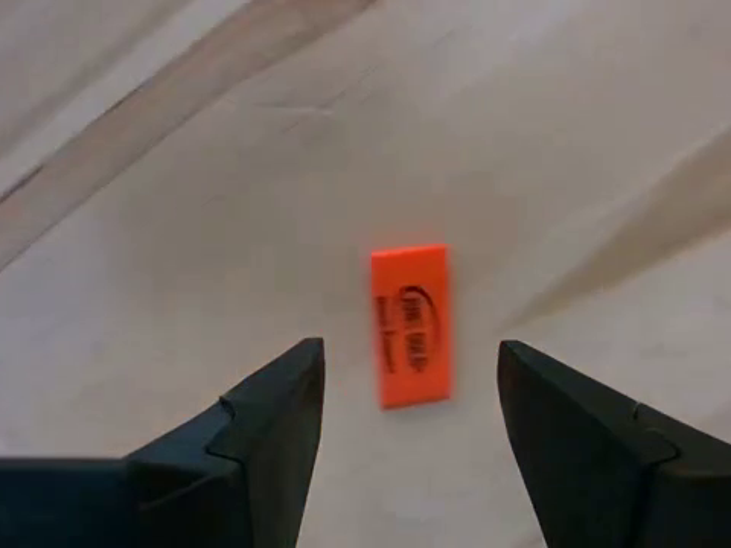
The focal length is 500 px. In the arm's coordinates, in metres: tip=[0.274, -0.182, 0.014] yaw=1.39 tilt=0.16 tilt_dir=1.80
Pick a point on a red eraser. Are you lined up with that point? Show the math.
Red eraser: pixel (413, 323)
Where the gripper would land: (393, 312)
Gap right in the picture ≈ 0.006 m
Gap up in the picture ≈ -0.004 m
Picture right, in the arm's axes = (cos(yaw), sin(yaw)) = (cos(1.39), sin(1.39)) = (0.180, 0.984)
Picture up, in the arm's axes = (-sin(yaw), cos(yaw)) = (-0.984, 0.180)
Move = gap right × picture right + gap up × picture up = 0.006 × (0.180, 0.984) + (-0.004) × (-0.984, 0.180) = (0.005, 0.005) m
Goal = tip + move = (0.274, -0.182) + (0.005, 0.005) = (0.279, -0.177) m
Distance to move = √(0.005² + 0.005²) = 0.007 m
Lined up (within 0.02 m)? 0.007 < 0.02, so yes
